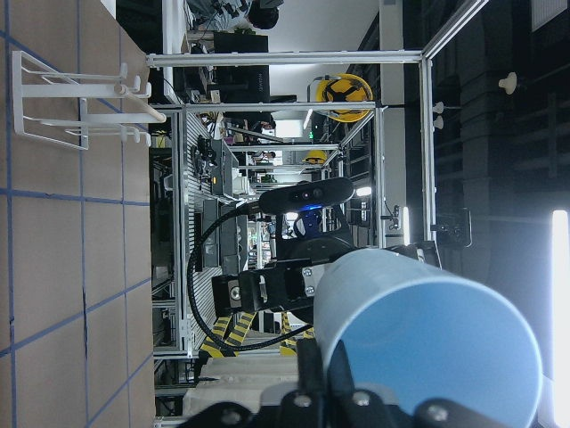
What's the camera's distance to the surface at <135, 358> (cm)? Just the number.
118.8
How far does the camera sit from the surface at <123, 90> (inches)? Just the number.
25.6
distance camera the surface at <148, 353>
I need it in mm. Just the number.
1303
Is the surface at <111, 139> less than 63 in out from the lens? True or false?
True
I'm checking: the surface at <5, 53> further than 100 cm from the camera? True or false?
False
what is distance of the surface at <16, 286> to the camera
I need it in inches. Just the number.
25.4
